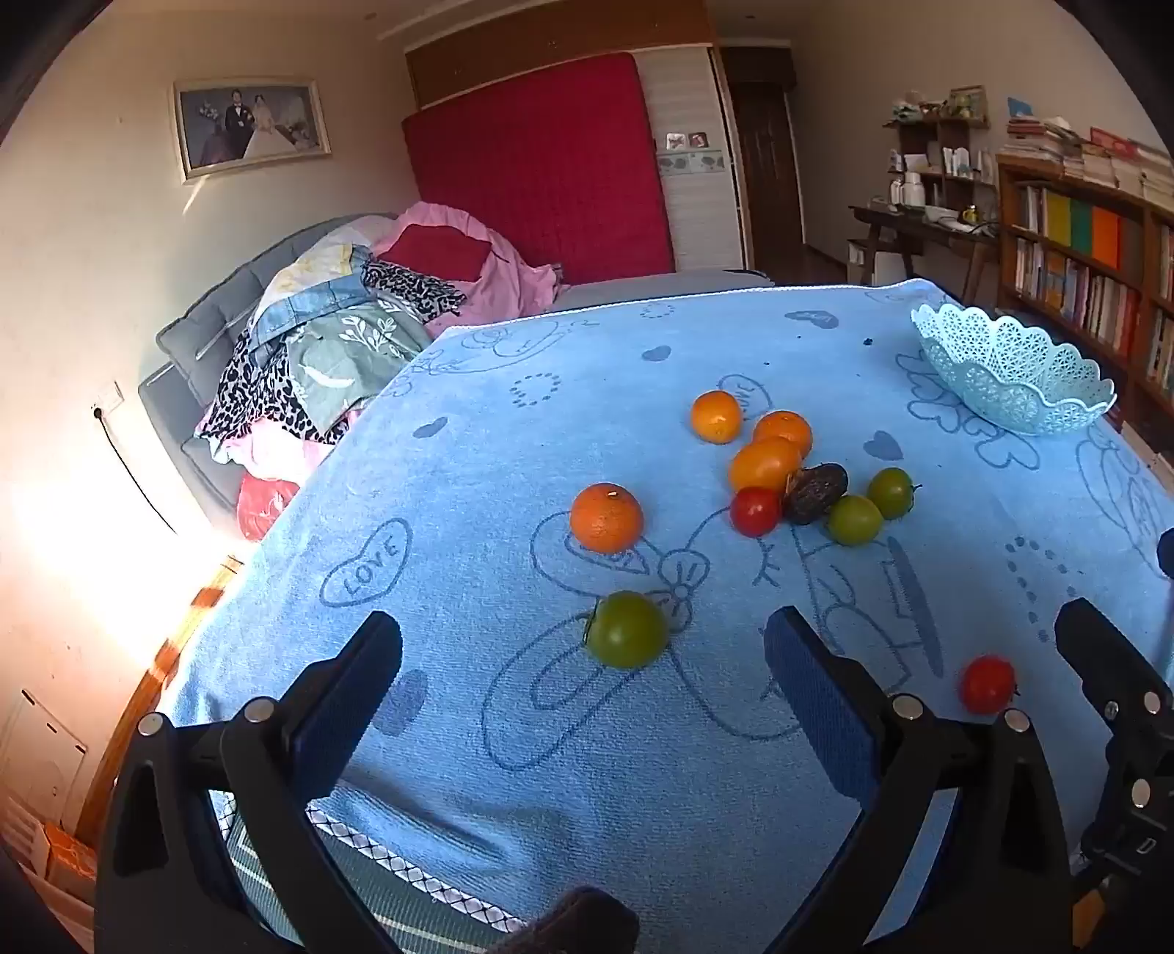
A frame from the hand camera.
For a narrow frame that holds only half the photo, right or left, which half should go in so the dark wrinkled fruit at 817,488 is excluded?
Options: right | left
left
Of the two ends of the x-interval covering the dark wrinkled fruit at 817,488 and the green tomato at 625,634, which, right or left, is set by the dark wrinkled fruit at 817,488?
Options: left | right
right
